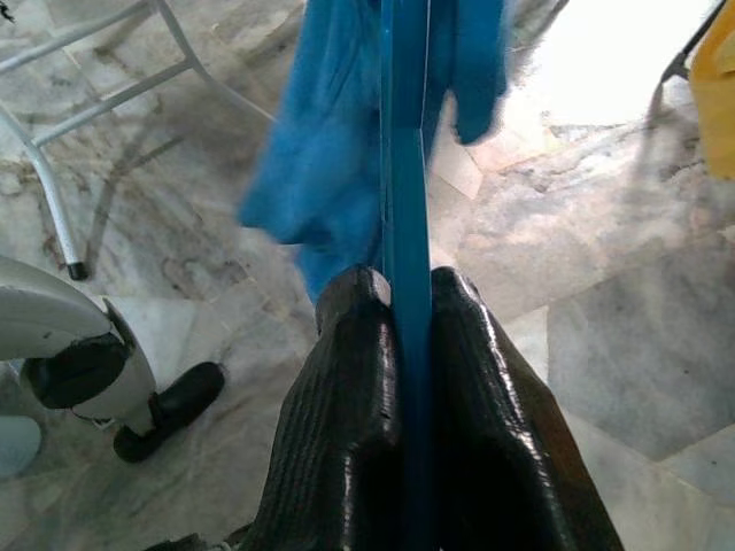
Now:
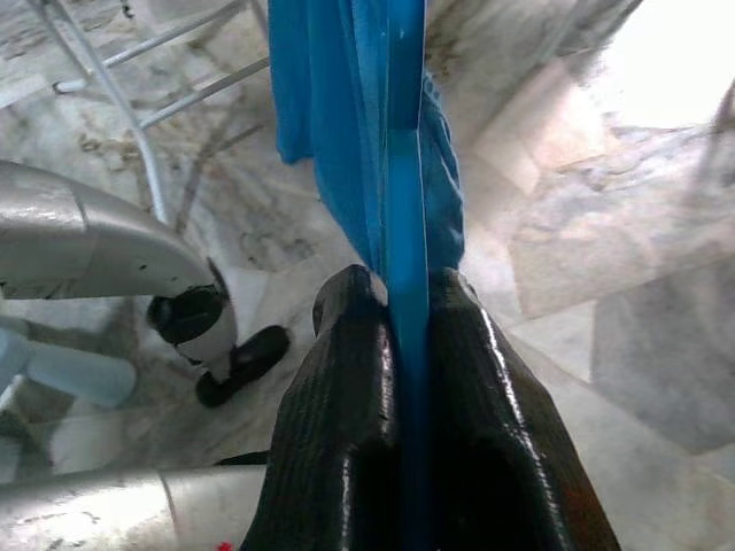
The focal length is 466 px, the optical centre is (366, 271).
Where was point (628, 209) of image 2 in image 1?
[572, 209]
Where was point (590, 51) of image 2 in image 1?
[524, 49]
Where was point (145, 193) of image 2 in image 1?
[47, 220]
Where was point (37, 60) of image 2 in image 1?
out of view
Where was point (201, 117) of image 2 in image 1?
[112, 131]
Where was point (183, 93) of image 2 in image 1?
[88, 104]
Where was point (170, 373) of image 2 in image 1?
[84, 426]
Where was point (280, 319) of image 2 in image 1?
[211, 354]
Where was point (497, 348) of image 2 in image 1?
on the gripper
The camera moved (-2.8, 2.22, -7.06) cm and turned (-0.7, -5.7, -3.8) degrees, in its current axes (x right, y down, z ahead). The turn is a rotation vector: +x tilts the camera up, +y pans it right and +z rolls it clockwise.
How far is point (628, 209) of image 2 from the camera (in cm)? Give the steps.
Match in image 1: (572, 209)
Lens distortion: small
Corrected for the turn = (572, 209) rotated by (0.7, 5.7, 3.8) degrees = (635, 216)
Shift in x = 635 - 628 = 7 px, too small to triangulate
Estimated depth ≈ 94.0 cm
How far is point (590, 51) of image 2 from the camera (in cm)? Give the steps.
Match in image 1: (524, 49)
Lens distortion: small
Corrected for the turn = (524, 49) rotated by (0.7, 5.7, 3.8) degrees = (594, 46)
Shift in y = 46 - 51 = -5 px, too small to triangulate
Estimated depth ≈ 113.3 cm
